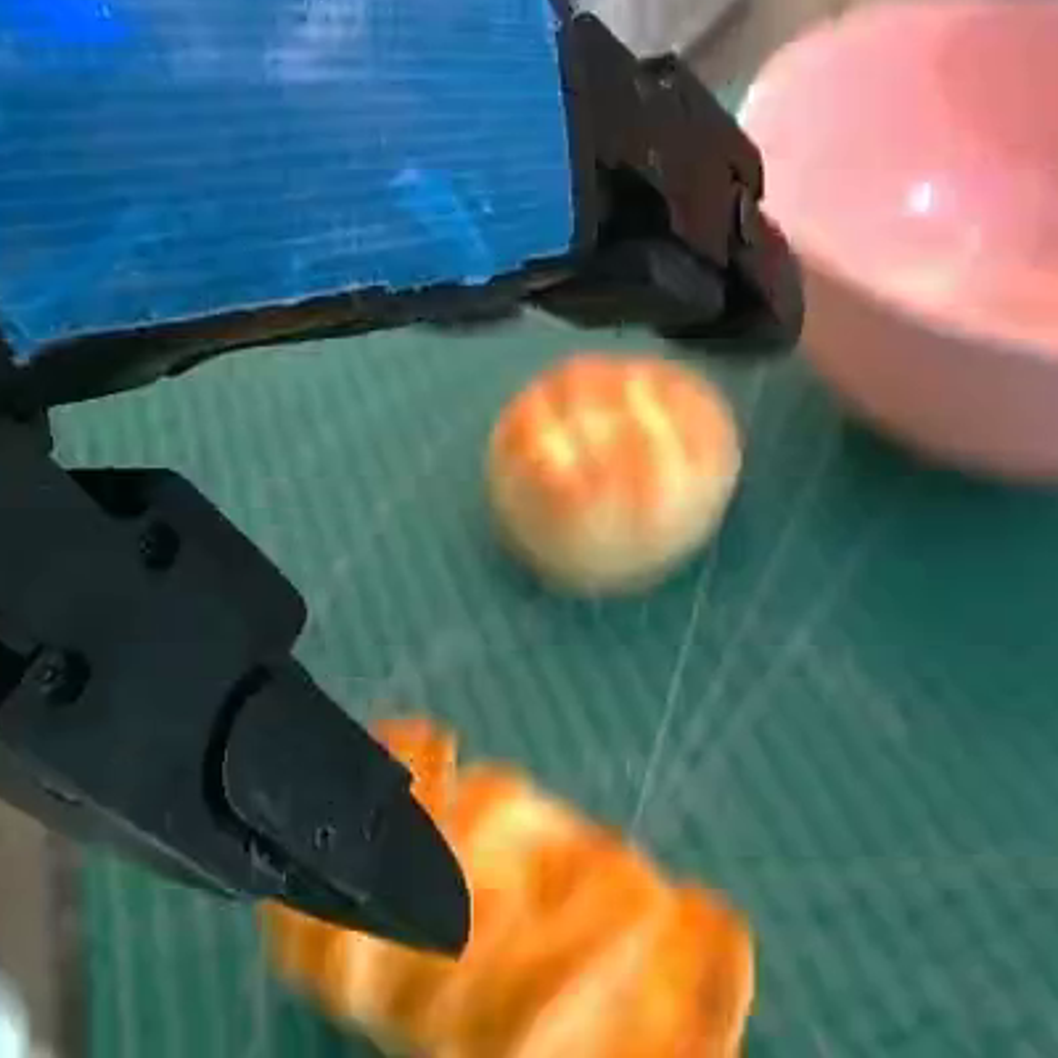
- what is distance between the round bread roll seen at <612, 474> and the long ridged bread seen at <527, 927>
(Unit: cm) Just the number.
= 12.7
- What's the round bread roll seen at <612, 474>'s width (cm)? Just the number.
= 7.5
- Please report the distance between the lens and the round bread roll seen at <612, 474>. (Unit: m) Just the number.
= 0.296
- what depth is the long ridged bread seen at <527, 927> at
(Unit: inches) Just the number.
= 8.0
